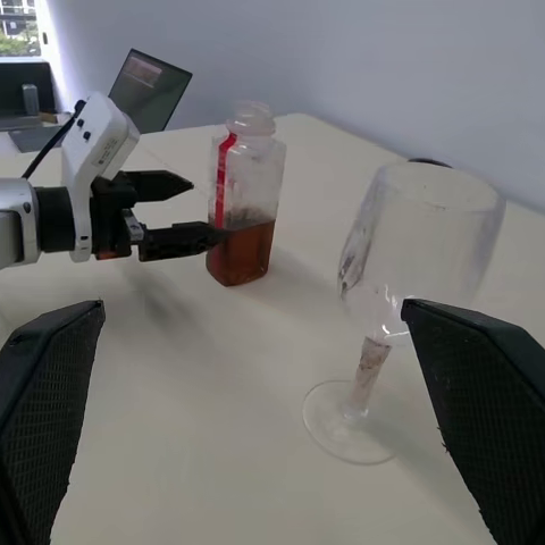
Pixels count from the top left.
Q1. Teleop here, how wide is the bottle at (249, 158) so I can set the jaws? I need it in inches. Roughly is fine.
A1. 2 in

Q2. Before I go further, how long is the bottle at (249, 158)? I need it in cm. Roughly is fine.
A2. 16 cm

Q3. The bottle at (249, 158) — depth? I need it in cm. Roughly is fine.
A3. 34 cm

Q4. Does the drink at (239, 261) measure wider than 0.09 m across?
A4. no

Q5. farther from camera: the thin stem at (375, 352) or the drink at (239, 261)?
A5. the drink

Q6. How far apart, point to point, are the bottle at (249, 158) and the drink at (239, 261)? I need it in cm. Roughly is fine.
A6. 10 cm

